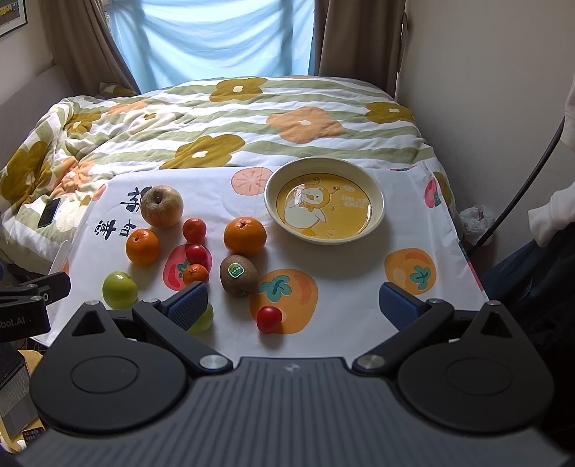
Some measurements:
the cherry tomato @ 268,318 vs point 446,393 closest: Point 446,393.
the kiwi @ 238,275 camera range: 13 inches.
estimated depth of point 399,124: 37 inches.
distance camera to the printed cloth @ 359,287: 14 inches.
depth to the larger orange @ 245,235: 14 inches.
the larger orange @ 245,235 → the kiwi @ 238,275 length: 2 inches.
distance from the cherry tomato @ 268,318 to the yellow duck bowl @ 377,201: 10 inches.
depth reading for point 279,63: 58 inches.
